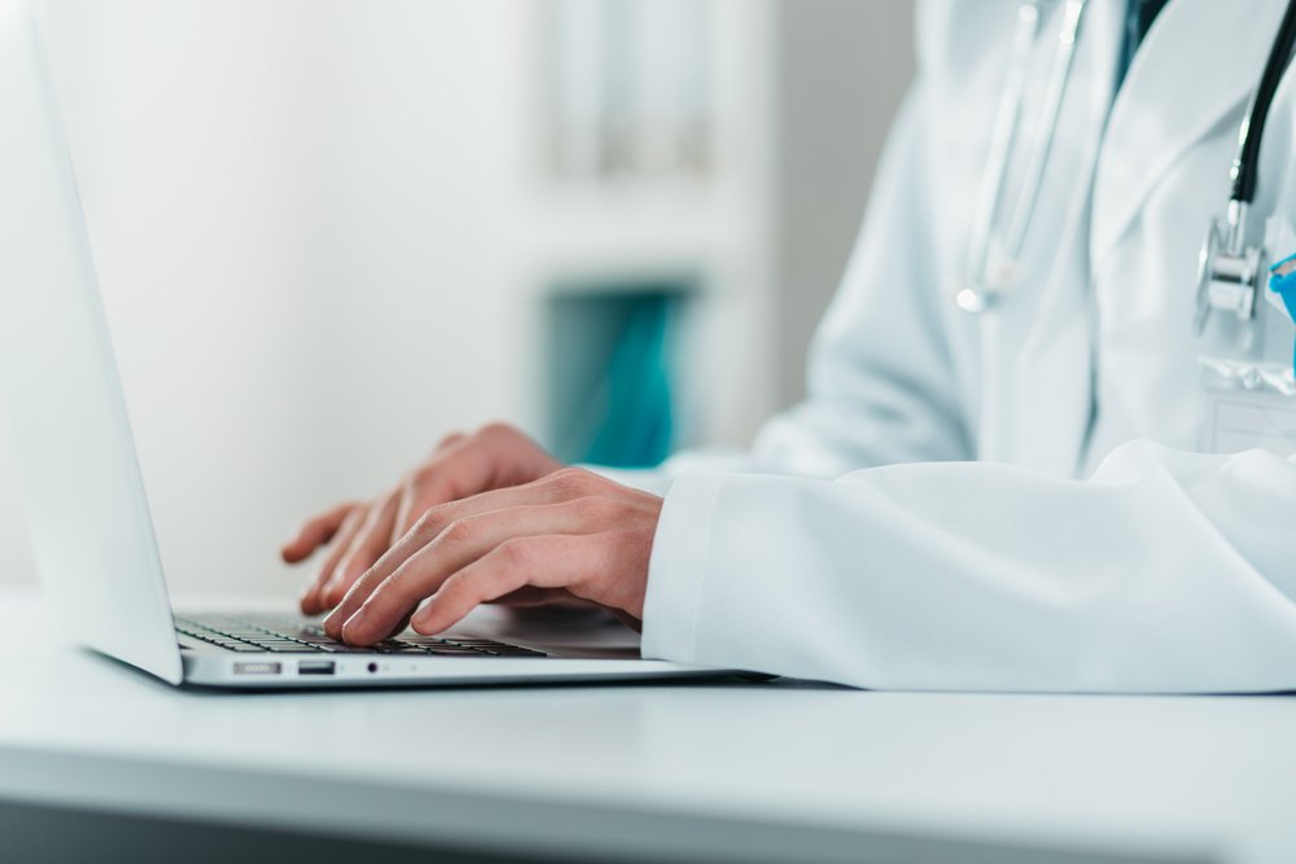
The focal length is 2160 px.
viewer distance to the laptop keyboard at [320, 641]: 725 mm
